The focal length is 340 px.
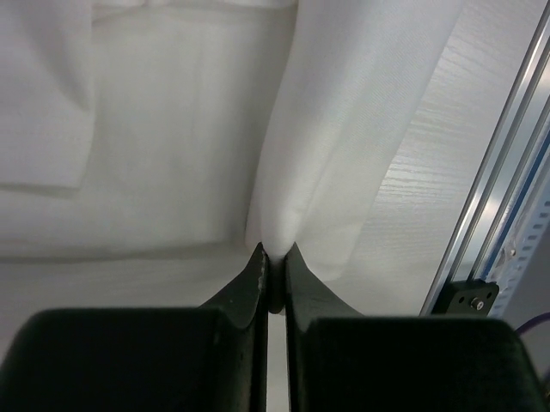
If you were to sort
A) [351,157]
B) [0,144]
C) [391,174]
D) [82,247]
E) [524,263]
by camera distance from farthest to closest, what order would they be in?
[524,263] → [391,174] → [351,157] → [82,247] → [0,144]

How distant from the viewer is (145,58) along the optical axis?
4.72 inches

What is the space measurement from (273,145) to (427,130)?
105 mm

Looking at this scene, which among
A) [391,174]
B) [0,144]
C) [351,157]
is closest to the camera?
[0,144]

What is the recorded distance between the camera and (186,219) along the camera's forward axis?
0.494 ft

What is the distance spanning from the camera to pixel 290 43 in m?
0.142

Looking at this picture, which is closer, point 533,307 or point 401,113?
point 401,113

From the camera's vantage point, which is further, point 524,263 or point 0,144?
point 524,263

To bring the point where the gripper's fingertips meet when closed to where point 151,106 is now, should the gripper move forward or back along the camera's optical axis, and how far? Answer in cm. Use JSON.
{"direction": "back", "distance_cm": 2.3}

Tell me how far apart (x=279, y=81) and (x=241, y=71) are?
1.8 centimetres

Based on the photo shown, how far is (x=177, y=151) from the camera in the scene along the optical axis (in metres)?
0.137

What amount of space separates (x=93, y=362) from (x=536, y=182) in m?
0.331

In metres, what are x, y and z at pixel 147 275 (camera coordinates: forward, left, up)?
(0.153, 0.060, -0.031)

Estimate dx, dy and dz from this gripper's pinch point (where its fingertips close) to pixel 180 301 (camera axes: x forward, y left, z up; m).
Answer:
(0.016, 0.047, -0.028)

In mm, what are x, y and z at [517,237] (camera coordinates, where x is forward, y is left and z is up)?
(291, -208, -26)

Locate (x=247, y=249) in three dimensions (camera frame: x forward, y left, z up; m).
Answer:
(0.171, 0.016, -0.021)

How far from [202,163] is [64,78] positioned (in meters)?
0.056

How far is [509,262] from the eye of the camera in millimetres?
298

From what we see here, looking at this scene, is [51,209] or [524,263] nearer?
[51,209]

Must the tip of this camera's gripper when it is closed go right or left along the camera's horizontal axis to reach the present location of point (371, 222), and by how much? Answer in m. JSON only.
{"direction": "right", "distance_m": 0.058}

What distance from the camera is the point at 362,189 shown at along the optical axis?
18.4 centimetres

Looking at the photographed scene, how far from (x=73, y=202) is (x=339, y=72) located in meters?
0.117

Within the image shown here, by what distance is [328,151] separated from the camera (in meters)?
0.154

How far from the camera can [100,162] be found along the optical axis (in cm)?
12.6

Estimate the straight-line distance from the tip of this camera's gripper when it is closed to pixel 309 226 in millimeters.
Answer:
34

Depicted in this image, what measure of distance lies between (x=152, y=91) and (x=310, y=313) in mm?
100

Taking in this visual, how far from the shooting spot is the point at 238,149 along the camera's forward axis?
0.489 feet
